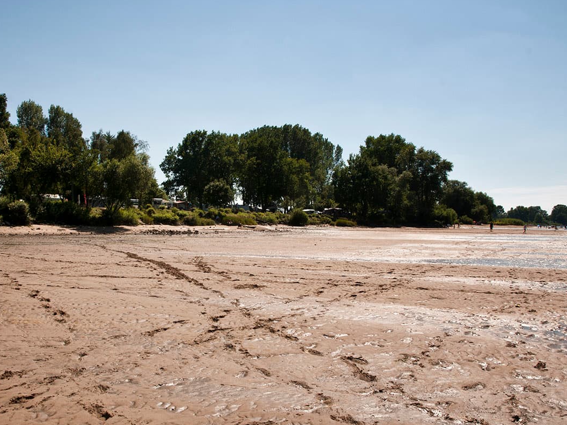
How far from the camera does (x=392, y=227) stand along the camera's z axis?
65.9 metres

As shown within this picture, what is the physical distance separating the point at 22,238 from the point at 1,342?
19.1m

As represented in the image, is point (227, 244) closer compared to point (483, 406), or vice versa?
point (483, 406)

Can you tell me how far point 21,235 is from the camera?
873 inches

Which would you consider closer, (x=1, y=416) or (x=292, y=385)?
(x=1, y=416)

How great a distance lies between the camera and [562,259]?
19363 mm

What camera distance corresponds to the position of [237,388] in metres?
4.17

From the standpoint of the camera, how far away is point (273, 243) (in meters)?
23.7

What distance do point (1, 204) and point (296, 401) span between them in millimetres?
31743

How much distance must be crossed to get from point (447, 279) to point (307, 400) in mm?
9294

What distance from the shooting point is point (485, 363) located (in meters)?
5.35

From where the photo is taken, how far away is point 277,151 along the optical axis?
3062 inches

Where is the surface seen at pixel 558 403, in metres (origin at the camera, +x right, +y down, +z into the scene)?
(2.86, 2.01, 4.33)

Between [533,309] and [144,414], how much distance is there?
818cm

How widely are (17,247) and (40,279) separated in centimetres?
858

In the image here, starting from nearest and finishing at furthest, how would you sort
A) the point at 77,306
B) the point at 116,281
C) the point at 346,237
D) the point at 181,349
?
1. the point at 181,349
2. the point at 77,306
3. the point at 116,281
4. the point at 346,237

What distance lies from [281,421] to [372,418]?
2.88 feet

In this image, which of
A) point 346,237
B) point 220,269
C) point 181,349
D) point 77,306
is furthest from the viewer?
point 346,237

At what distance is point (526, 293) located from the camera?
1022 centimetres

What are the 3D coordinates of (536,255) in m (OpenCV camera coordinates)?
(13.06, 2.26, 21.55)

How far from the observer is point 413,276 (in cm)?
1247

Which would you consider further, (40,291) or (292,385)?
(40,291)

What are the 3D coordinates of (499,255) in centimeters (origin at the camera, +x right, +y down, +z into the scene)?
(1088, 221, 2088)
